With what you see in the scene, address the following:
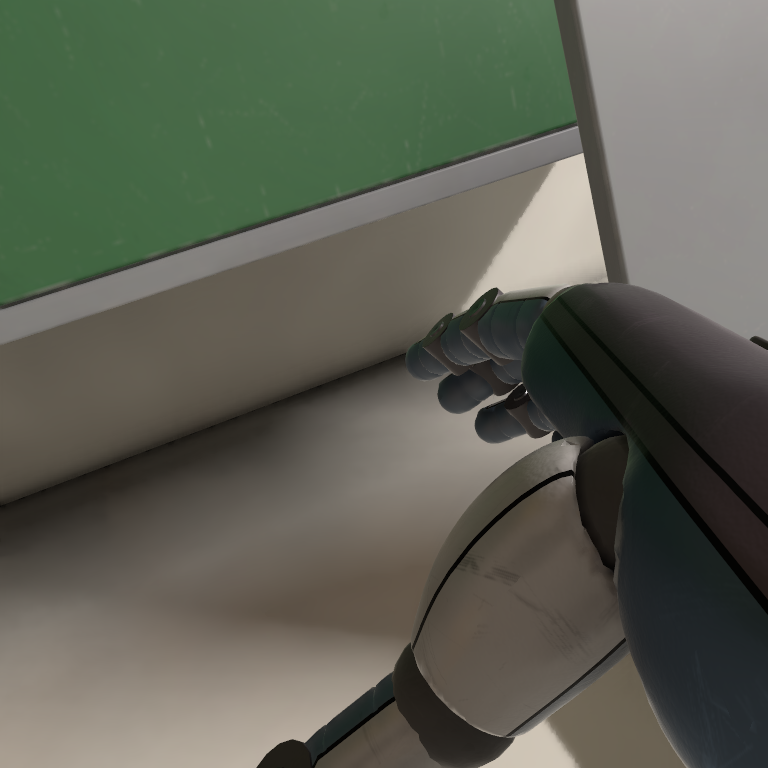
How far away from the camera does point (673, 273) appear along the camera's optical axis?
334 mm

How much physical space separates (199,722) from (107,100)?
0.408 metres

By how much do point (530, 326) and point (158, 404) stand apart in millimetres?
839

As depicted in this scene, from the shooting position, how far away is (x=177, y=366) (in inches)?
34.97

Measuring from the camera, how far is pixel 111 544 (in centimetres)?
71.2

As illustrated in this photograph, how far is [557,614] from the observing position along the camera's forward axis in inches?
2.94

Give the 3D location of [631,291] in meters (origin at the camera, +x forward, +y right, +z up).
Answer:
(0.106, 0.039, 0.015)

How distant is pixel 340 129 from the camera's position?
424 millimetres

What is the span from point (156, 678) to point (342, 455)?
12.21 inches

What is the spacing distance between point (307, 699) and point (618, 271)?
1.138ft

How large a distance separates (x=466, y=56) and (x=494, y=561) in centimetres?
42.9

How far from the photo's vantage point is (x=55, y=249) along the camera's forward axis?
394 mm

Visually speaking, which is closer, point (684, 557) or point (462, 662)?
point (684, 557)

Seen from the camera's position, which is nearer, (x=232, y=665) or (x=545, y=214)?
(x=232, y=665)

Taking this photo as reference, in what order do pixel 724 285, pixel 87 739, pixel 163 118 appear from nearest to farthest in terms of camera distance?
pixel 724 285, pixel 163 118, pixel 87 739

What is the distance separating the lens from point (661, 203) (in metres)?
0.324

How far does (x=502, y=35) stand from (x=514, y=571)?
44.4cm

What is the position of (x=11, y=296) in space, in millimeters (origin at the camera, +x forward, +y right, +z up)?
(394, -219, 52)

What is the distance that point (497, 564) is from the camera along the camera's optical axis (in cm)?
7.8

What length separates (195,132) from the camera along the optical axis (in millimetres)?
398

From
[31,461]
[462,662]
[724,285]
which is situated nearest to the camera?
[462,662]

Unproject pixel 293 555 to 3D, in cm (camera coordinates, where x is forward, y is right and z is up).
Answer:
(61.3, -8.3, -15.7)

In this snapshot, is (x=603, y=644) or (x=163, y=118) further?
(x=163, y=118)
